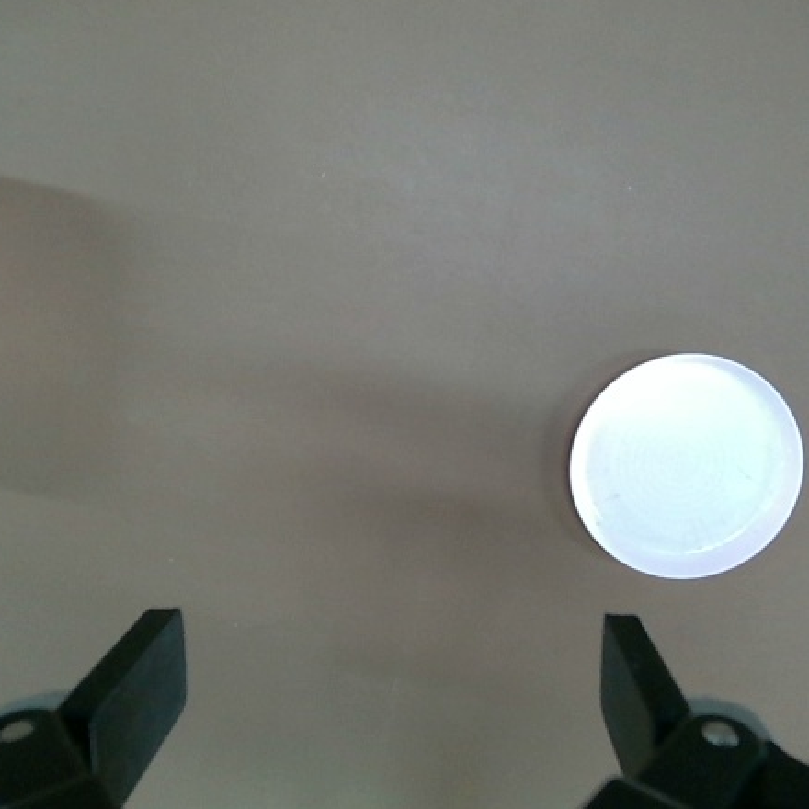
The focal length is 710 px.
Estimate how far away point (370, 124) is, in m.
0.561
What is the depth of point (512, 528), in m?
0.602
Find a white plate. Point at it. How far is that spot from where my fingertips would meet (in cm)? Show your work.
Where the fingertips would meet: at (401, 631), depth ≈ 16.4 cm
White plate: at (686, 460), depth ≈ 58.6 cm
Ahead = object depth - fingertip depth = 58.6 - 16.4 = 42.2 cm
Right of the fingertips ≈ 20.8 cm
Down from the fingertips ≈ 1.3 cm
Straight-line distance = √(ahead² + right² + down²) = √(42.2² + 20.8² + 1.3²) = 47.1 cm
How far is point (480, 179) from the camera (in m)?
0.564
